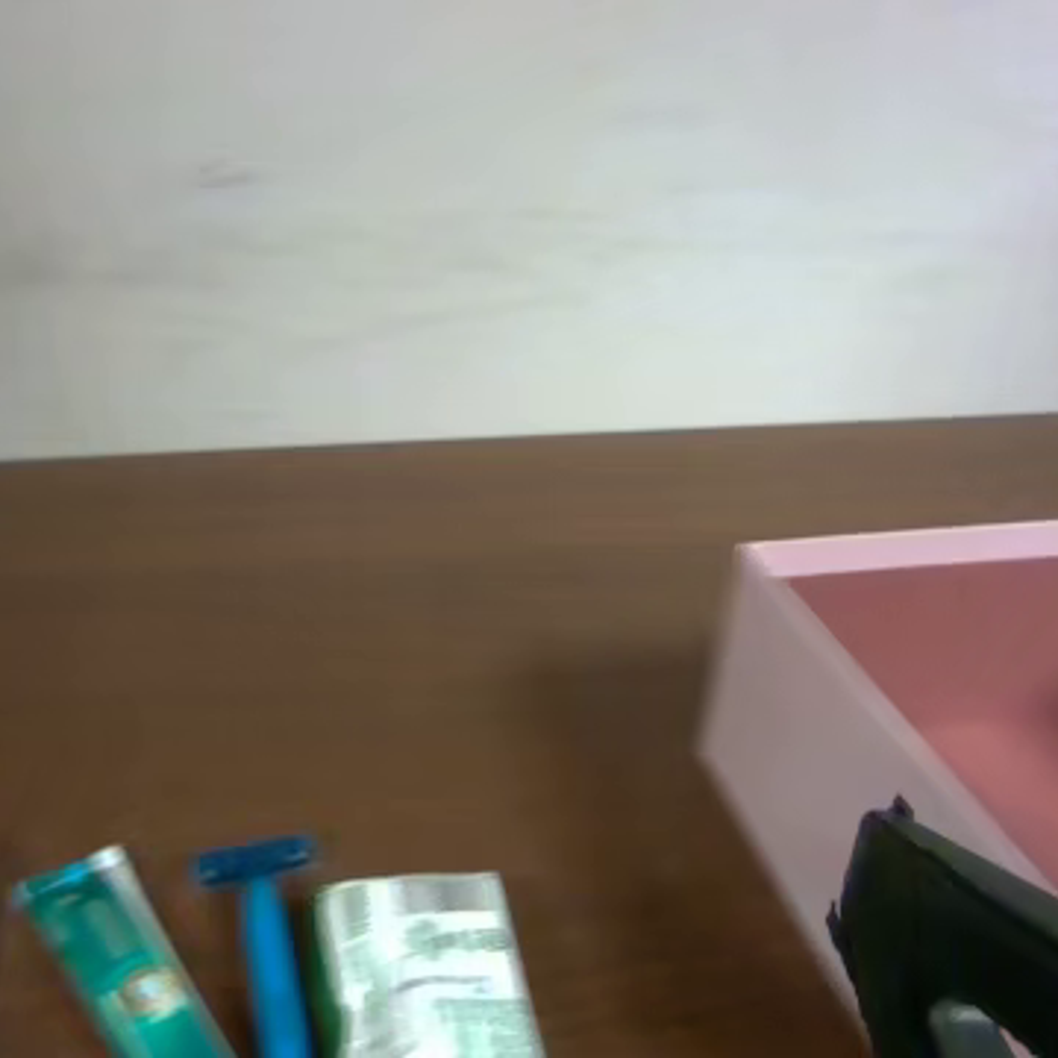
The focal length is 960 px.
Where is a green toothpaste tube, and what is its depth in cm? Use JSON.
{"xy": [83, 900], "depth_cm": 29.6}
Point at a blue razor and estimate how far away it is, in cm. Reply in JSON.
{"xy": [248, 865], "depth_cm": 31.1}
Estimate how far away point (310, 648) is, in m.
0.43
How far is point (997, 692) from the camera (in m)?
0.37
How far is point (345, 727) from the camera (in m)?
0.38
